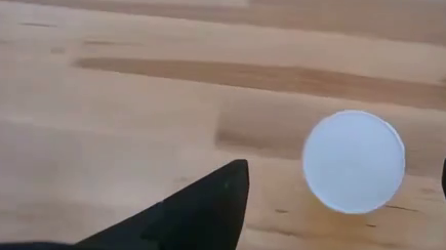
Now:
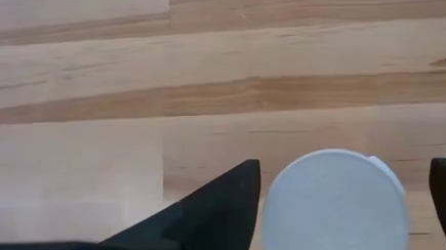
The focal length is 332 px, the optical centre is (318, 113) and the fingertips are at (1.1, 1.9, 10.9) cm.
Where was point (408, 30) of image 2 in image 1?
[426, 52]
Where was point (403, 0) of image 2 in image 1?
[426, 29]
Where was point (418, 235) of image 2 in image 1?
[409, 210]
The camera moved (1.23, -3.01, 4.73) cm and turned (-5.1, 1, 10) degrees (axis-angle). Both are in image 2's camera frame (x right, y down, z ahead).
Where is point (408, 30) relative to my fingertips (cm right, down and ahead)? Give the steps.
Match in image 1: (426, 52)
Lens distortion: small
Without the rotation = (426, 52) rotated by (5.1, -1, -10) degrees = (407, 4)
Disparity in y = 4 - 30 = -26 px
Pixels from centre = 4 - 113 = -109 px
Depth = (focal length * move down - pixels from centre * move ahead) / disparity = (332 * (-3.01) - (-109) * 4.73) / (-26) = (-999.32 - (-515.57)) / (-26) = -483.75 / (-26) = 18.6 cm
Right of the camera = (x - centre x) * depth / focal length = (408 - 318) * 18.6 / 332 = 5.0 cm
Down from the camera = (y - centre y) * depth / focal length = (30 - 113) * 18.6 / 332 = -4.7 cm
From the fingertips = (right, down, depth) - fingertips = (5.0, -4.7, 18.6) - (1.1, 1.9, 10.9) = (3.9, -6.6, 7.7) cm
Is that point where the fingertips would close? no
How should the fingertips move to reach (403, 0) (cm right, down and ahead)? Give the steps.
Match in image 1: (426, 29)
Lens distortion: small
Without the rotation = (426, 29) rotated by (5.1, -1, -10) degrees = (404, -20)
Disparity in y = -20 - 0 = -20 px
Pixels from centre = -20 - 113 = -133 px
Depth = (focal length * move down - pixels from centre * move ahead) / disparity = (332 * (-3.01) - (-133) * 4.73) / (-20) = (-999.32 - (-629.09)) / (-20) = -370.23 / (-20) = 18.5 cm
Right of the camera = (x - centre x) * depth / focal length = (403 - 318) * 18.5 / 332 = 4.7 cm
Down from the camera = (y - centre y) * depth / focal length = (0 - 113) * 18.5 / 332 = -6.3 cm
From the fingertips = (right, down, depth) - fingertips = (4.7, -6.3, 18.5) - (1.1, 1.9, 10.9) = (3.6, -8.2, 7.6) cm
Is that point where the fingertips would close? no
